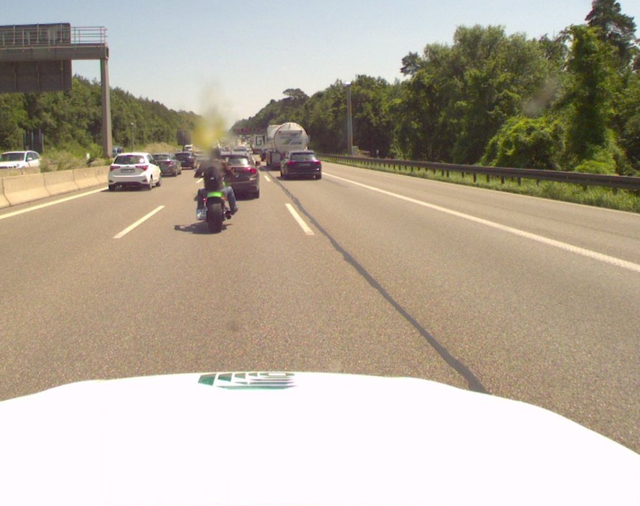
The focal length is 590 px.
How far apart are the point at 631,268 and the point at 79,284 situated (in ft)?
21.6

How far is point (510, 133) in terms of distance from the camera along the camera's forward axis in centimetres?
4040

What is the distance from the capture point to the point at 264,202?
56.6 feet

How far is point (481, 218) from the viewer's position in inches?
516

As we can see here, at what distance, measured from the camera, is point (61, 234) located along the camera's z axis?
419 inches

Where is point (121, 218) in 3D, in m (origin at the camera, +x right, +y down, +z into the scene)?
(-4.55, -0.74, 13.09)

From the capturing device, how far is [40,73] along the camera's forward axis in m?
32.1

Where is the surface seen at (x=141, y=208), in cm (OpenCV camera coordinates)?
(-481, -114, 1536)

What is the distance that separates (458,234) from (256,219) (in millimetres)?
4298

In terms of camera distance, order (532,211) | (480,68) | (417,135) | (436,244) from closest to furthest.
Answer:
(436,244) < (532,211) < (480,68) < (417,135)

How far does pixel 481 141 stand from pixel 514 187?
2879 cm

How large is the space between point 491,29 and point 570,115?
54.0ft

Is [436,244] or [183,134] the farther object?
[183,134]

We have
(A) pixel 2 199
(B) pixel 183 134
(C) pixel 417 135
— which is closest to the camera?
(A) pixel 2 199

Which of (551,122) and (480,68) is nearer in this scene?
(551,122)

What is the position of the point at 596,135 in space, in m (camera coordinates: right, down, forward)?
(16.03, -7.04, 36.96)

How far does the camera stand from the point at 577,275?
7.53 metres

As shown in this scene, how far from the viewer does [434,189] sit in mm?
21821

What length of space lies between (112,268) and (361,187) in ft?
53.5

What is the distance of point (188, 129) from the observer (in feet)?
251

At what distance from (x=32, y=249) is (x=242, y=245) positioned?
329 centimetres

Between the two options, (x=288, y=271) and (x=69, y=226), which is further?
(x=69, y=226)

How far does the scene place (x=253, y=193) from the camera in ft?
60.1
